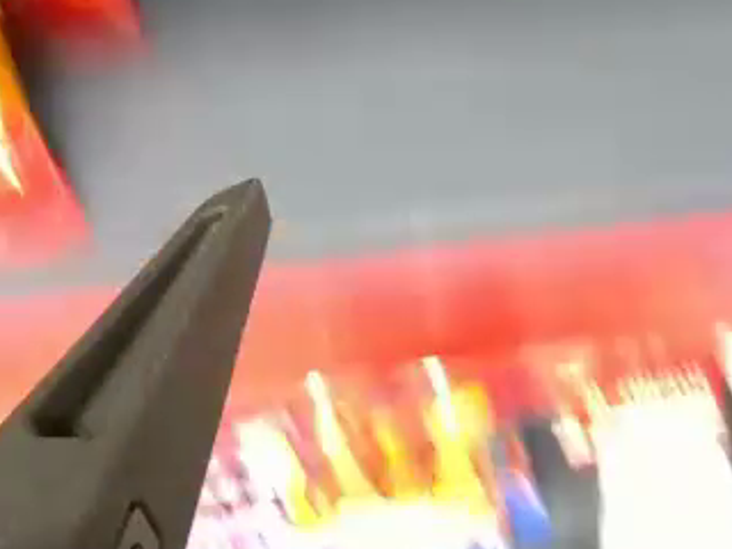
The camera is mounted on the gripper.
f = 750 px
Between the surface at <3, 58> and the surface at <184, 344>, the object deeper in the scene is the surface at <3, 58>.
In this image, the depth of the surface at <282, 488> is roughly 51.9 centimeters.
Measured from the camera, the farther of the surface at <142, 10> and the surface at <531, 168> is the surface at <142, 10>.
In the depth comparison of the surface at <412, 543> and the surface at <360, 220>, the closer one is the surface at <360, 220>.
